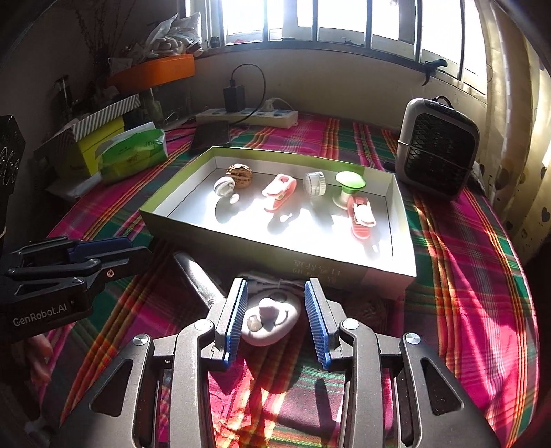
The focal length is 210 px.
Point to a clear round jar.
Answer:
(314,183)

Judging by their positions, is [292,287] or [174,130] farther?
[174,130]

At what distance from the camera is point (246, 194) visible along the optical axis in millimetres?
242

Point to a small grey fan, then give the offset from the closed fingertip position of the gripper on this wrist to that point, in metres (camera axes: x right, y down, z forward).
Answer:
[435, 150], offset (0.211, -0.143, 0.075)

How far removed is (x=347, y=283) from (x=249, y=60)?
24.43 inches

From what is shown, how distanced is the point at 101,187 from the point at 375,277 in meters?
0.433

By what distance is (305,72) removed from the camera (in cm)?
44.4

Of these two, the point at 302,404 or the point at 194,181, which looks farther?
the point at 194,181

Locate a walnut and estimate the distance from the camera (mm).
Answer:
[239,171], 237 mm

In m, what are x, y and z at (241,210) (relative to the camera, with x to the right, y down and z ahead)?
(-0.034, -0.021, 0.223)

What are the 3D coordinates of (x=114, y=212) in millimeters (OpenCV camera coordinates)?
(-224, -25, 235)

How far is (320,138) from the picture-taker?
379 millimetres

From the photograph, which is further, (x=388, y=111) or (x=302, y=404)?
(x=388, y=111)

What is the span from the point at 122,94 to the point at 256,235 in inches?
24.33

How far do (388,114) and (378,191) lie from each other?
0.381m

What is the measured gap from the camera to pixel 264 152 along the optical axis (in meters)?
0.254

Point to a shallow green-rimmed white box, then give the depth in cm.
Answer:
(275,254), 14.5 cm

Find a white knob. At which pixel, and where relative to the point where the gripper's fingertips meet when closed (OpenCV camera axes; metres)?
(223, 187), offset (-0.056, -0.084, 0.095)

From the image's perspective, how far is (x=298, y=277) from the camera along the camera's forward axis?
15.5cm

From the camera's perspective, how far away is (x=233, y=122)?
17.55 inches

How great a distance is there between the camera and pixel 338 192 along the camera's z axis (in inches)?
9.46

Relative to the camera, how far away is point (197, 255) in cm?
18.3

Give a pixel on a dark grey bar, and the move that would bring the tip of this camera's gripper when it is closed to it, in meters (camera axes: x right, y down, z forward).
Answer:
[197, 277], offset (-0.054, -0.004, 0.009)
